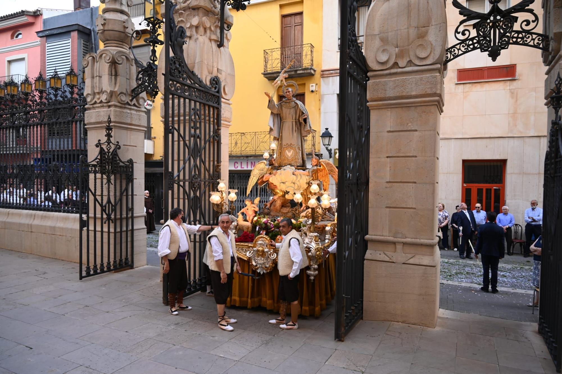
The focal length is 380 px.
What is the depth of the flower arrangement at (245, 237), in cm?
689.1
